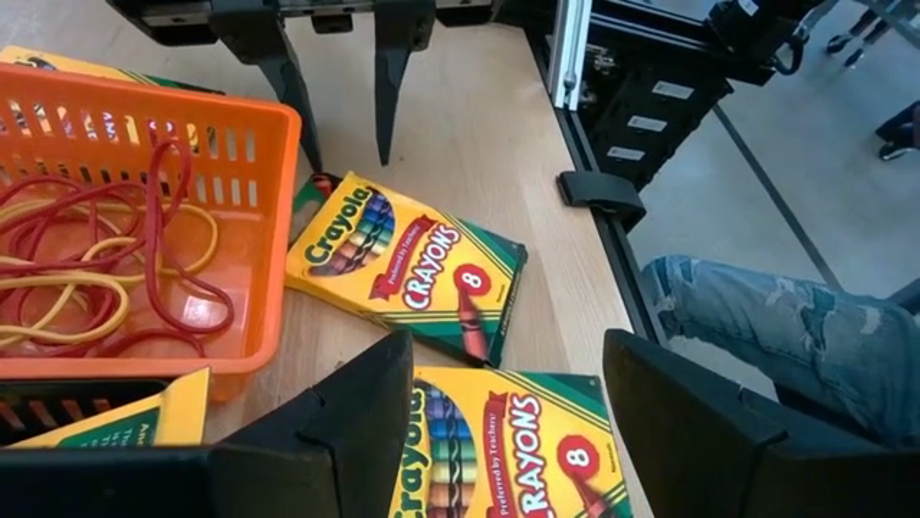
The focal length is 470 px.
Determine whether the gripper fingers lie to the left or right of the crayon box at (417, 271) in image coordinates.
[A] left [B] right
[B]
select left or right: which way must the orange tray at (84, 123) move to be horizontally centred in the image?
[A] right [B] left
[A]
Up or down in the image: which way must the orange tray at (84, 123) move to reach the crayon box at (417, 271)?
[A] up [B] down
[B]
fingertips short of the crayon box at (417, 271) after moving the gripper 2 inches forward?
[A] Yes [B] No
[A]
